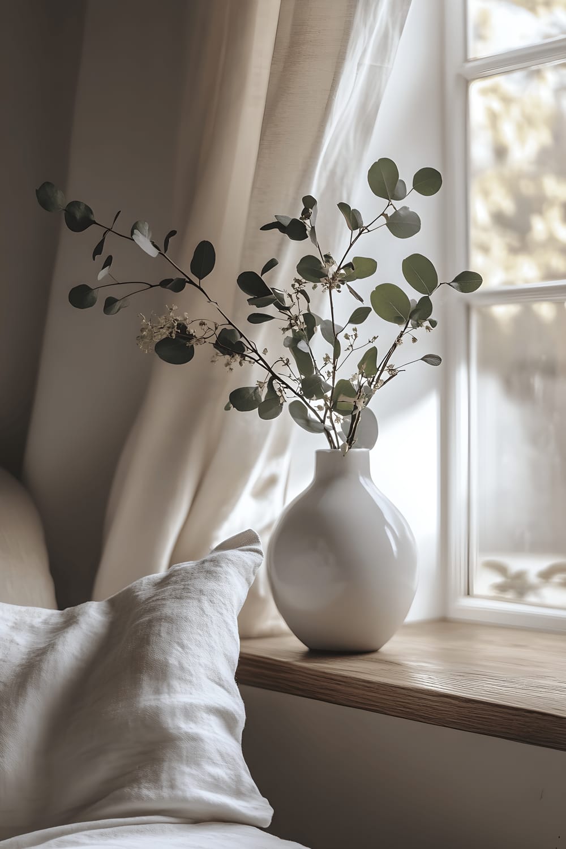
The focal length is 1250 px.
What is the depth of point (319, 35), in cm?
142.1
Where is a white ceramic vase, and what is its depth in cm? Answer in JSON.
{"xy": [342, 558], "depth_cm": 133.2}
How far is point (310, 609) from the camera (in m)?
1.35
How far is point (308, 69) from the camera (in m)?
1.42
